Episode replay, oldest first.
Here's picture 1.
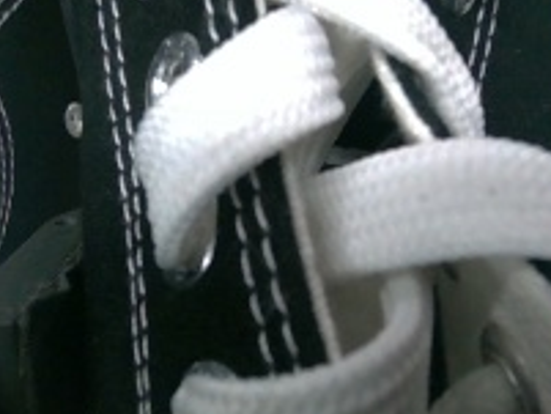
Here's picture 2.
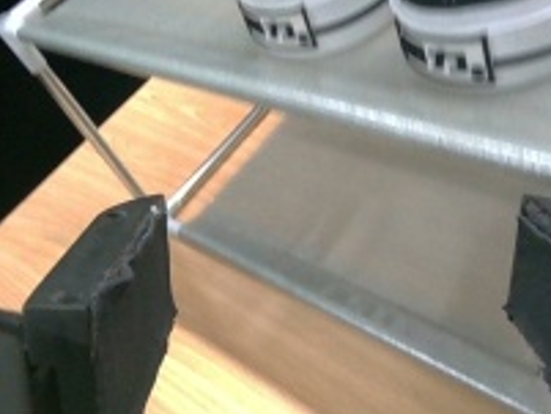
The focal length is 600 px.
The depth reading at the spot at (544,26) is 16.4 cm.
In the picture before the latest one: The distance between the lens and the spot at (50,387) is 6.8 cm.
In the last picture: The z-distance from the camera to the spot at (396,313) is 35.2 cm.
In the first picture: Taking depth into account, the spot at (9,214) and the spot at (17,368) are 6.4 cm apart.
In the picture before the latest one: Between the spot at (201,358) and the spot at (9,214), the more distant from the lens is the spot at (9,214).
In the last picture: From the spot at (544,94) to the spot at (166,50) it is 15.4 cm.
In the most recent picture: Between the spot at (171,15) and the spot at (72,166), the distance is 34.5 cm.
